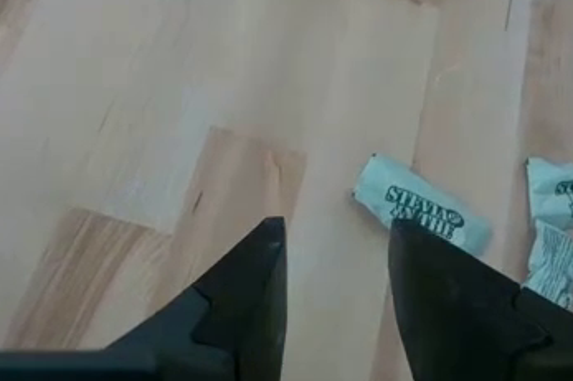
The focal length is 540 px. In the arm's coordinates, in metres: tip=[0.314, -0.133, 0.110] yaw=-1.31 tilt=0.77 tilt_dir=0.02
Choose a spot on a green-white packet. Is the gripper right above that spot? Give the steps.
Green-white packet: pixel (395, 193)
Spot straight below the gripper: (258, 299)
Gap right in the picture ≈ 0.055 m
Gap up in the picture ≈ 0.042 m
Picture right, in the arm's axes = (cos(yaw), sin(yaw)) = (cos(-1.31), sin(-1.31)) = (0.258, -0.966)
Picture up, in the arm's axes = (-sin(yaw), cos(yaw)) = (0.966, 0.258)
Move = gap right · picture right + gap up · picture up = 0.055 · (0.258, -0.966) + 0.042 · (0.966, 0.258) = (0.055, -0.042) m
Goal = tip + move = (0.314, -0.133) + (0.055, -0.042) = (0.369, -0.175) m
Length of the move = √(0.055² + (-0.042)²) = 0.069 m
Lined up (within 0.02 m)? 0.069 ≥ 0.02, so no
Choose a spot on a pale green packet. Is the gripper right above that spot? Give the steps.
Pale green packet: pixel (560, 259)
Spot straight below the gripper: (258, 299)
Gap right in the picture ≈ 0.123 m
Gap up in the picture ≈ 0.017 m
Picture right, in the arm's axes = (cos(yaw), sin(yaw)) = (cos(-1.31), sin(-1.31)) = (0.258, -0.966)
Picture up, in the arm's axes = (-sin(yaw), cos(yaw)) = (0.966, 0.258)
Move = gap right · picture right + gap up · picture up = 0.123 · (0.258, -0.966) + 0.017 · (0.966, 0.258) = (0.048, -0.114) m
Goal = tip + move = (0.314, -0.133) + (0.048, -0.114) = (0.362, -0.247) m
Length of the move = √(0.048² + (-0.114)²) = 0.124 m
Lined up (within 0.02 m)? 0.124 ≥ 0.02, so no
